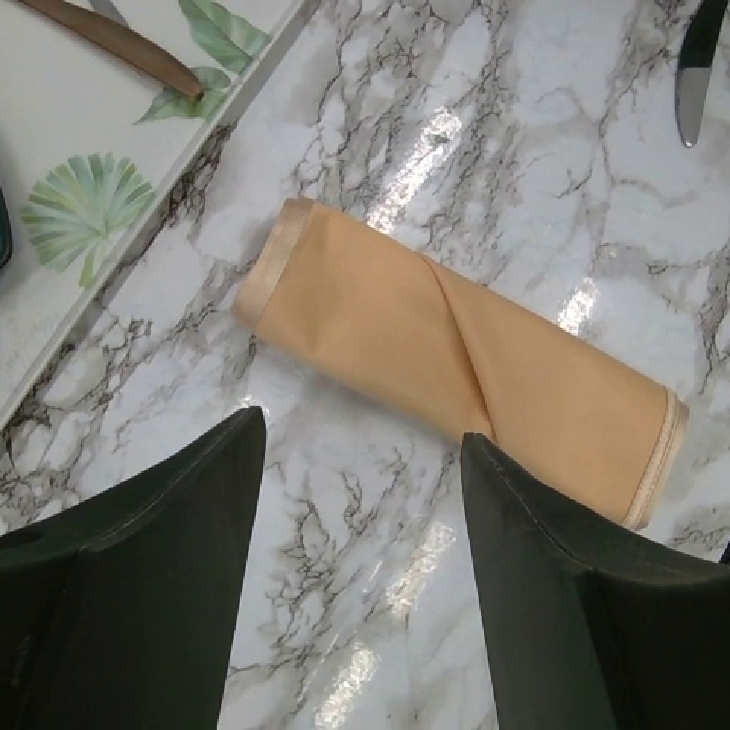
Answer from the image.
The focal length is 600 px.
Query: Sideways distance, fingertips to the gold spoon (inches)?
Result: 5.7 inches left
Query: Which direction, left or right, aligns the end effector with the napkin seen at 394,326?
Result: right
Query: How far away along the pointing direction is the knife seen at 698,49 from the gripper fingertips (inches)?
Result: about 12.4 inches
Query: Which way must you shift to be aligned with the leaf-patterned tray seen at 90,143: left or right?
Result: left
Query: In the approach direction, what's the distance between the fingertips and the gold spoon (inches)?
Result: about 10.3 inches
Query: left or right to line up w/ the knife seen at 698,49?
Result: right
